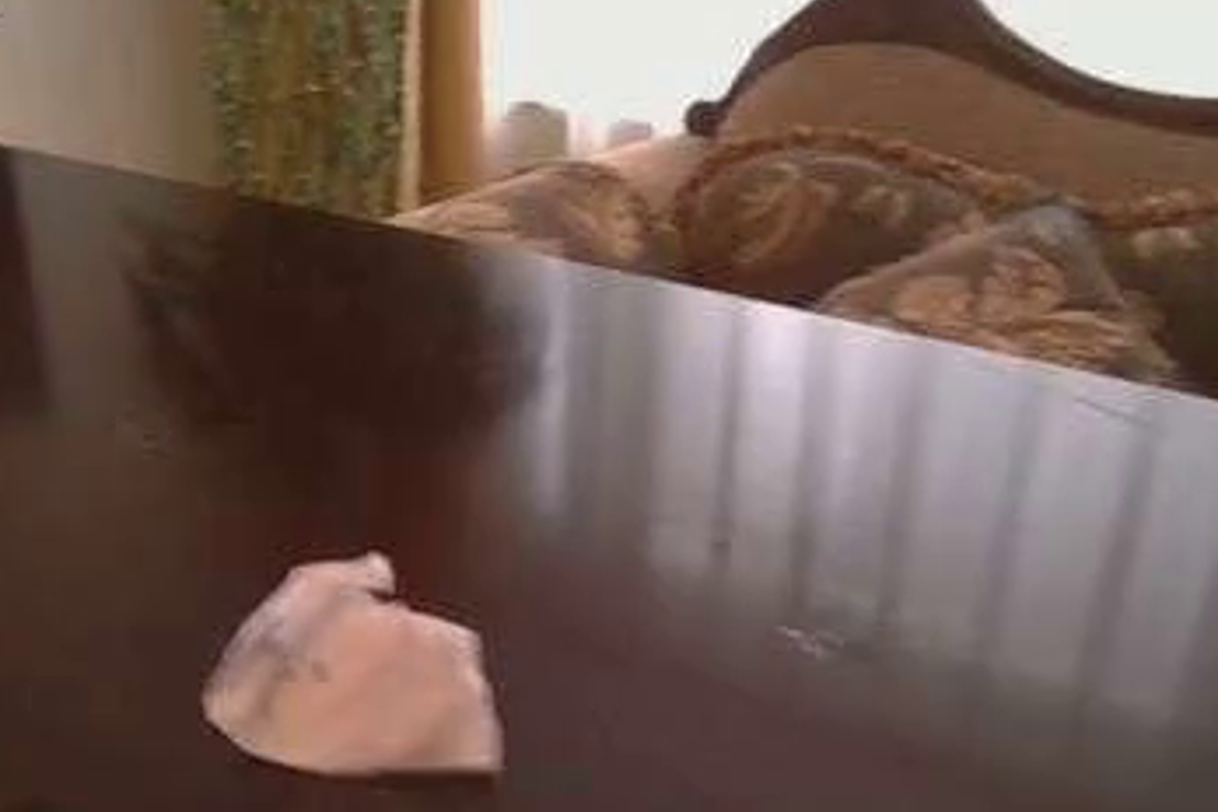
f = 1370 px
Determine the physical width of the wad. Measure in inches. -> Roughly 2.2 inches.
Estimate the distance from the camera to the table. Measure in inches. -> Roughly 13.1 inches.
How much distance separates the camera from the wad? Measure in inches. -> Roughly 10.8 inches.
